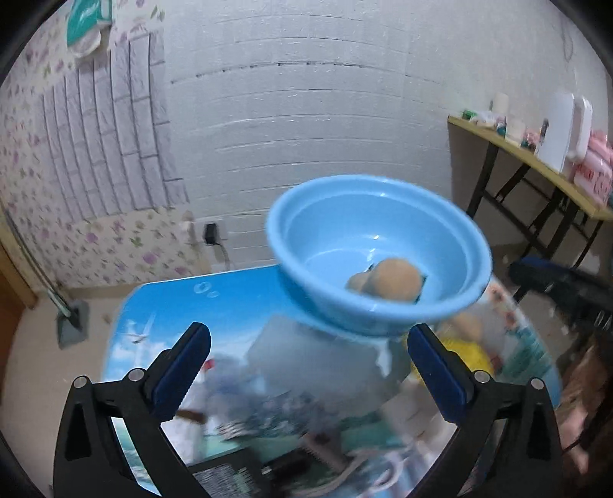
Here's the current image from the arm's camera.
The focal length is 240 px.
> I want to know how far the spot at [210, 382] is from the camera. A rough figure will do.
198 mm.
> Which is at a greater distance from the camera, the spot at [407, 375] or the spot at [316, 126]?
The spot at [316, 126].
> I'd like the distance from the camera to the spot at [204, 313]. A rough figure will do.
264 mm.
